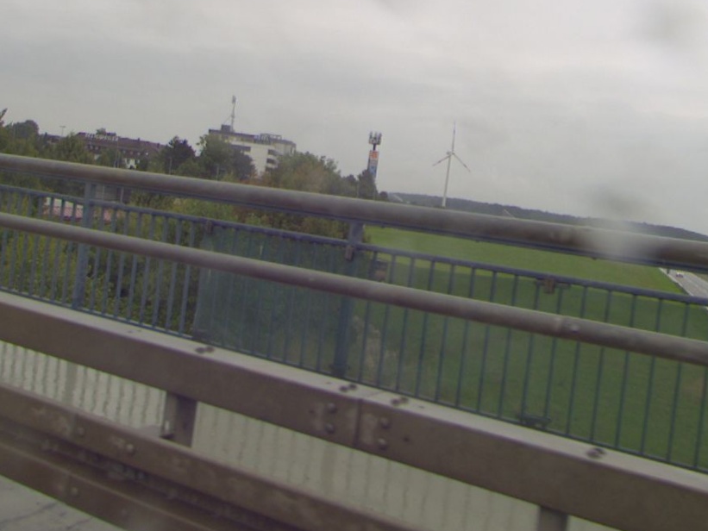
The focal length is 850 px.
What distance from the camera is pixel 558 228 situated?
250 cm

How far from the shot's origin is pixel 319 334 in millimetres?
5715

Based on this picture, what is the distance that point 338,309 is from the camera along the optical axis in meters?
5.63

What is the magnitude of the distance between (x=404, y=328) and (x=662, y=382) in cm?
153

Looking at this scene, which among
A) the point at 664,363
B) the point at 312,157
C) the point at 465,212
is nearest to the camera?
the point at 465,212

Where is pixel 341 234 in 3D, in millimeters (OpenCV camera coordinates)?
(-818, -1780, 50178)

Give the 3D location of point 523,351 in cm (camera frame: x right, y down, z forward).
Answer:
(98, 47, 507)

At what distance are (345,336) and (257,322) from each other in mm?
730

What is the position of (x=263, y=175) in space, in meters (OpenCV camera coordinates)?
(-5.42, -5.18, 50.20)

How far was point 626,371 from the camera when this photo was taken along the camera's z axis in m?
4.80

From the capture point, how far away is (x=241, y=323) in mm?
6044

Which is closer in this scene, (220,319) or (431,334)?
(431,334)

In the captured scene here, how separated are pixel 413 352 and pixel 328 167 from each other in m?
48.3

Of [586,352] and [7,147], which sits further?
[7,147]

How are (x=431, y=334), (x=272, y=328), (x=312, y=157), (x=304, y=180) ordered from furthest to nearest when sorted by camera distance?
(x=312, y=157) → (x=304, y=180) → (x=272, y=328) → (x=431, y=334)

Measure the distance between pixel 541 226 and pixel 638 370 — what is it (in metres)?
2.56

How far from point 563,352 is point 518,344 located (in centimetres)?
26

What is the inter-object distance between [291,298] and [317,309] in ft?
0.76

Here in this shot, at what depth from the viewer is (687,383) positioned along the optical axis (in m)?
4.68

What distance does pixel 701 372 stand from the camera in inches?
182

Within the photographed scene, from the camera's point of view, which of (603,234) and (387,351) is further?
(387,351)

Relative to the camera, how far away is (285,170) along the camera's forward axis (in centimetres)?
5771

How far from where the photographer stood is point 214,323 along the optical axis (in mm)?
6106
